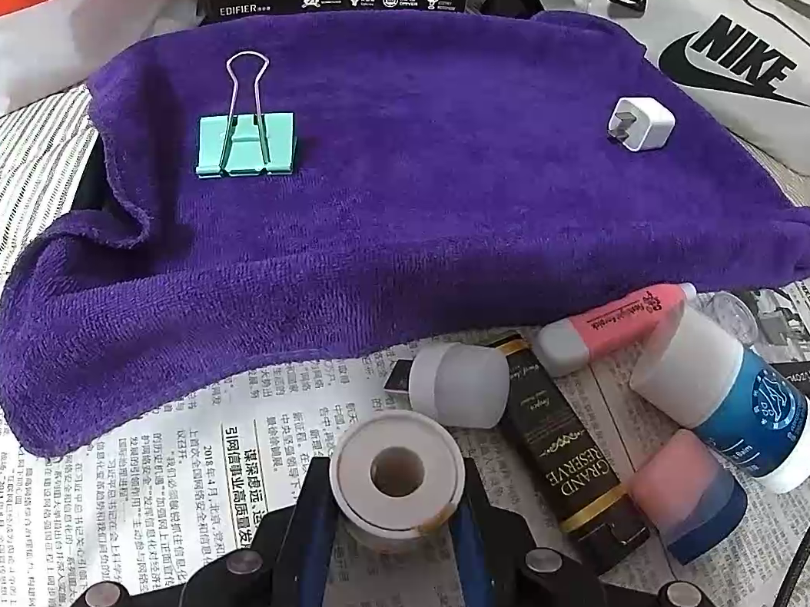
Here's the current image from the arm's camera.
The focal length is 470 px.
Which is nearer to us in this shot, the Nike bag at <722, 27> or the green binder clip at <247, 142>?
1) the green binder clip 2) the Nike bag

1

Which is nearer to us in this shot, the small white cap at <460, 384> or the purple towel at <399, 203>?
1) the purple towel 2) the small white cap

2

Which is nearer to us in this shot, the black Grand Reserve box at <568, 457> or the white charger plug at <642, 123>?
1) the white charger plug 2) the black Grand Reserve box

2

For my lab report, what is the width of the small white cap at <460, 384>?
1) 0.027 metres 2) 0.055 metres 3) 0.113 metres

1

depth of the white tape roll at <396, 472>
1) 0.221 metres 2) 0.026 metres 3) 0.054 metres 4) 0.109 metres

4

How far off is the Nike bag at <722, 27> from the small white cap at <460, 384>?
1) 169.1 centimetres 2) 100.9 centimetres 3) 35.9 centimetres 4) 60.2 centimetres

3

